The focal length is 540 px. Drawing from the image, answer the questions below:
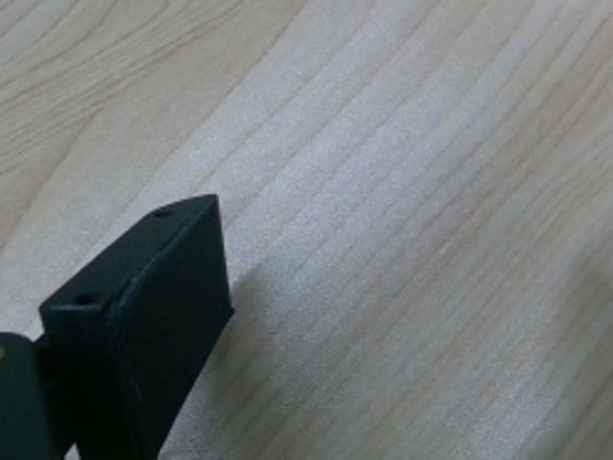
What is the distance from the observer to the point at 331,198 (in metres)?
0.113

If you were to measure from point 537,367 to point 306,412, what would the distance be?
0.042 m

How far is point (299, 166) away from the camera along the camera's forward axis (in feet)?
0.384

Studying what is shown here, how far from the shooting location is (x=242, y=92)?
0.128 meters

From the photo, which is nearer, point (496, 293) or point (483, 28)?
point (496, 293)

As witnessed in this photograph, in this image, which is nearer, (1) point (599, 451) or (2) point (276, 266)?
(1) point (599, 451)

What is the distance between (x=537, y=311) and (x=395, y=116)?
0.053m

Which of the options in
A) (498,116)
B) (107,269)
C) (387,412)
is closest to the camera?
(107,269)

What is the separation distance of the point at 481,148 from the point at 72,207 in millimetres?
88

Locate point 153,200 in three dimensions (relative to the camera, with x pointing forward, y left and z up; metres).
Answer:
(0.118, 0.031, 0.006)

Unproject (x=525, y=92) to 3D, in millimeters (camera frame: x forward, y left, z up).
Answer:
(118, -51, 32)

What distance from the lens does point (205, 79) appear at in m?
0.131

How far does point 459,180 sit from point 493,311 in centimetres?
2.9

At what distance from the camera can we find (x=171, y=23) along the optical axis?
141 mm

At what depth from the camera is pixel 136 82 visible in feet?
0.437

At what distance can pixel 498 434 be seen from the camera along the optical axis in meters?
0.088

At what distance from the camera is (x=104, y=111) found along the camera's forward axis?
130 millimetres

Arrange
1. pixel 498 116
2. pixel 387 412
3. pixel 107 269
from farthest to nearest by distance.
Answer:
pixel 498 116 → pixel 387 412 → pixel 107 269

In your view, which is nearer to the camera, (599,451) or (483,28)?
(599,451)

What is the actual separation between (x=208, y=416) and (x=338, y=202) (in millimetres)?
47

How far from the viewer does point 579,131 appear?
111 millimetres

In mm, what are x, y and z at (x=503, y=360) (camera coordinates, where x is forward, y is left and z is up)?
(93, -36, -24)

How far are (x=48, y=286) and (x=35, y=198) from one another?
21mm
